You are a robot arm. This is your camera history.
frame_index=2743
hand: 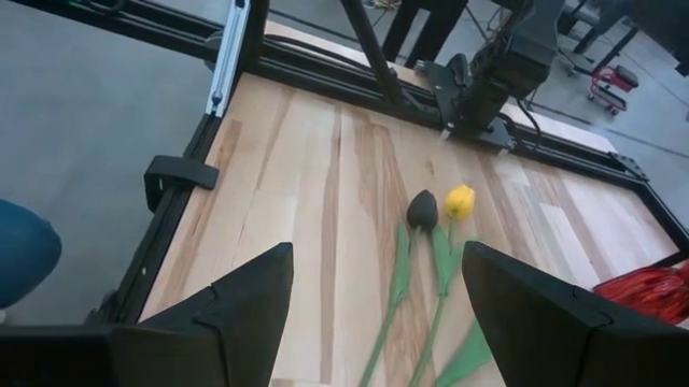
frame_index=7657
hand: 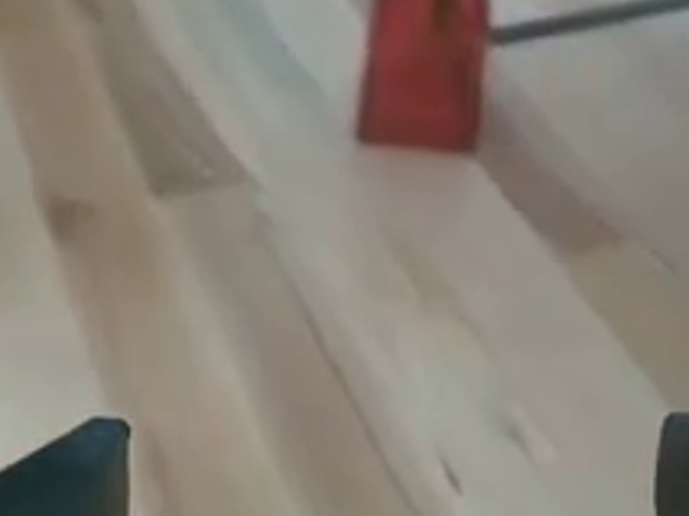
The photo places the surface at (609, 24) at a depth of 527 mm.
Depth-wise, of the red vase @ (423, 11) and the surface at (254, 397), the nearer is the surface at (254, 397).
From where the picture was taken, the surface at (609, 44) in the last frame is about 515 mm away.
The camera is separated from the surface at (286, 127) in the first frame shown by 430 mm.
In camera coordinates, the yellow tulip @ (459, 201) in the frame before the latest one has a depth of 402 mm.
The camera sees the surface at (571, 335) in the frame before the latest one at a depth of 62 mm.
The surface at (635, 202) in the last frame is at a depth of 431 mm.
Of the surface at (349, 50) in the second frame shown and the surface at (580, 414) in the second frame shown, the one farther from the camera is the surface at (349, 50) in the second frame shown.
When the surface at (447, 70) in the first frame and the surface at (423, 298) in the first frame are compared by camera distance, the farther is the surface at (447, 70) in the first frame.
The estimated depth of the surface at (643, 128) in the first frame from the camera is 3553 mm.
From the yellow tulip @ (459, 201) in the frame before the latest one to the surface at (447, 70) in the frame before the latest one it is 343 mm.
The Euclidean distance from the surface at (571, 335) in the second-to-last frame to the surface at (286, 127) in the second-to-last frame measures 399 mm.
